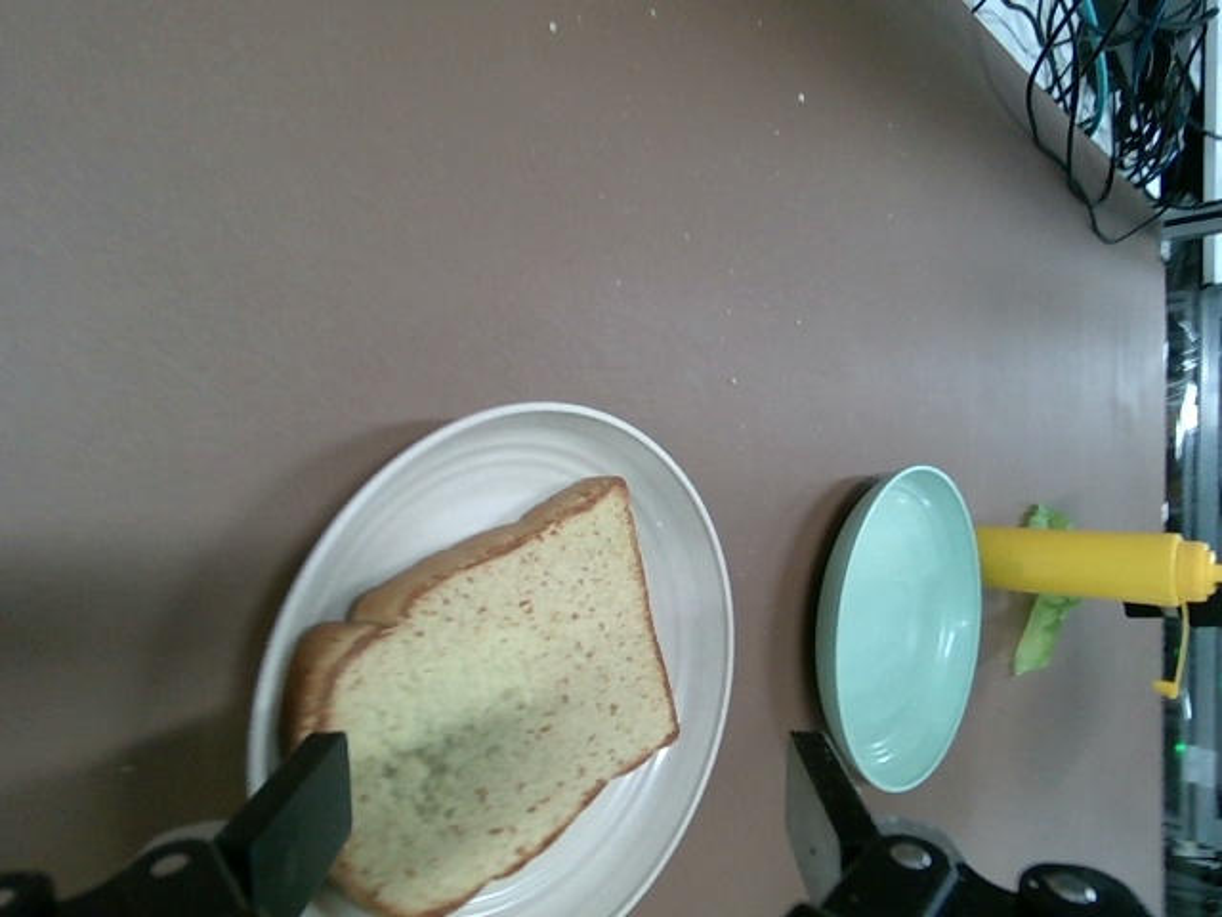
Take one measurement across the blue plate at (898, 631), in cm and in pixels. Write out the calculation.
Actual size ≈ 19.6 cm
Endpoints: (898, 472), (898, 791)
Apparent size = 791 − 472 = 319 px
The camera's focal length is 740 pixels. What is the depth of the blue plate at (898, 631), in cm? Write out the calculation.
Depth = focal length × actual size / apparent size = 740 × 19.6 / 319 = 45.5 cm
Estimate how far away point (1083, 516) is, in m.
0.813
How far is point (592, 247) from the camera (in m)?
0.304
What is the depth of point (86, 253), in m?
0.185
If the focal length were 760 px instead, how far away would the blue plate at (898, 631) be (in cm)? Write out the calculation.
Depth = focal length × actual size / apparent size = 760 × 19.6 / 319 = 46.7 cm
